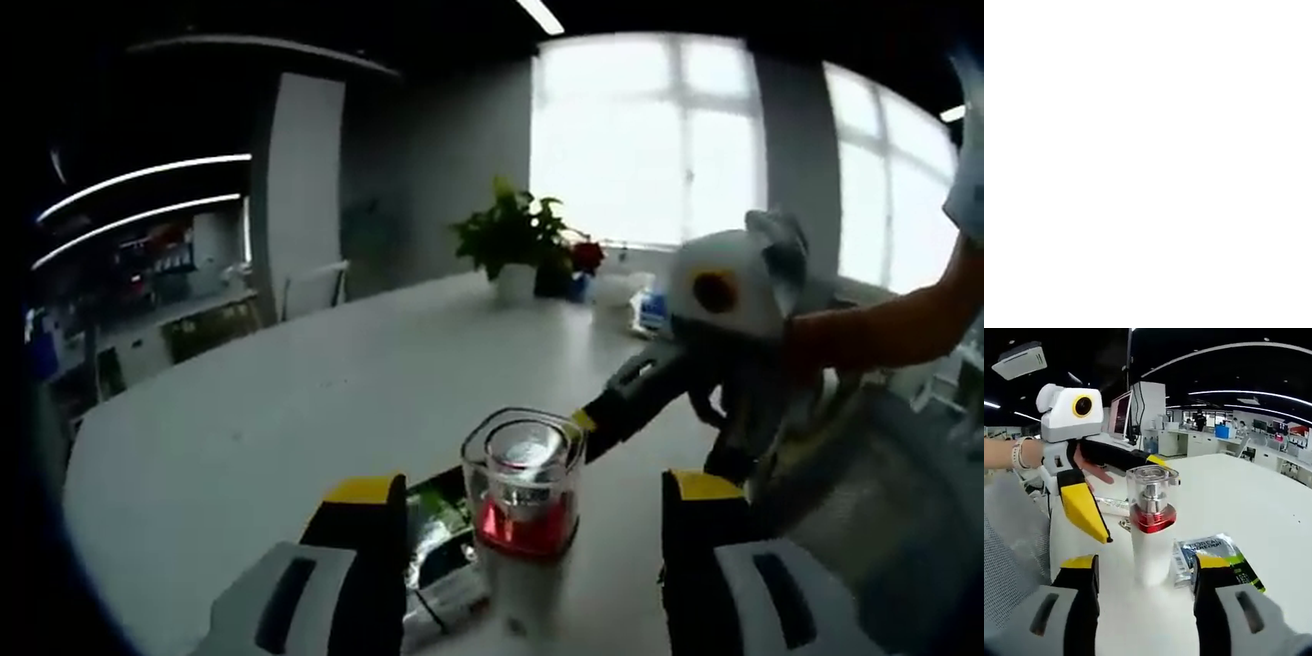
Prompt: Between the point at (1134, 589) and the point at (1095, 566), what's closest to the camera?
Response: point at (1095, 566)

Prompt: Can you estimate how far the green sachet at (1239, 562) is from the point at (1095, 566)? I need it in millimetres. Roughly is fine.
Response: 233

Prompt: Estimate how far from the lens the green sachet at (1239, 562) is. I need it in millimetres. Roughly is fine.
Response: 191

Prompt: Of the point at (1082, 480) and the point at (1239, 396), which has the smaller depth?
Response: point at (1082, 480)

